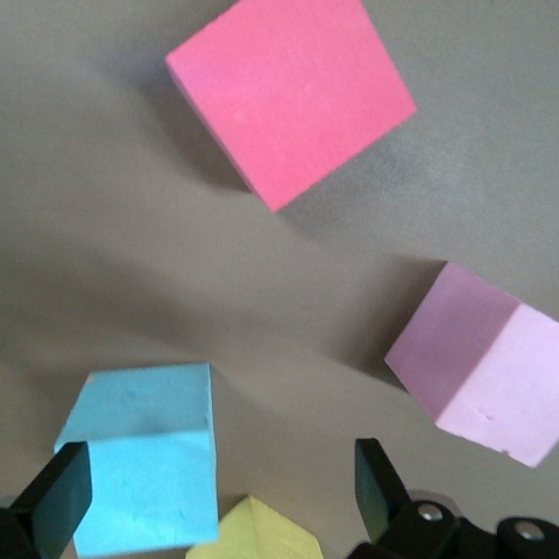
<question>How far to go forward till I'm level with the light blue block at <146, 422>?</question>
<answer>1.0 inches.</answer>
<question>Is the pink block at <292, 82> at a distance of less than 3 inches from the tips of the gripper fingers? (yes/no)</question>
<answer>No.</answer>
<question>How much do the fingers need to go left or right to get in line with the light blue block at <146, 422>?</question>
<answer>Left 1.3 inches.</answer>
